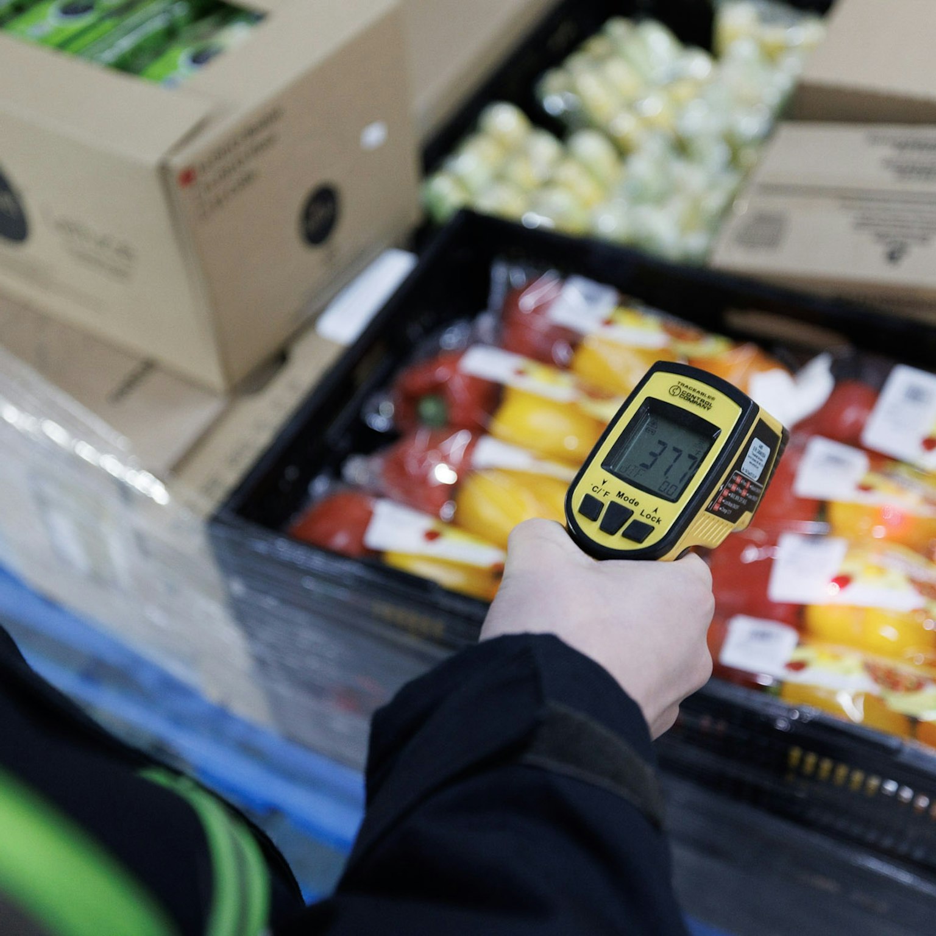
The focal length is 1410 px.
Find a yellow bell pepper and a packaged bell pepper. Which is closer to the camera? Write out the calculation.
Yellow bell pepper: pixel (850, 707), depth ≈ 72.2 cm
Packaged bell pepper: pixel (616, 337), depth ≈ 91.5 cm
Compare the depths: 72.2 < 91.5
Answer: yellow bell pepper
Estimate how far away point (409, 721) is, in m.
0.544
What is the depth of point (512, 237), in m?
0.976
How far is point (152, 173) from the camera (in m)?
0.740
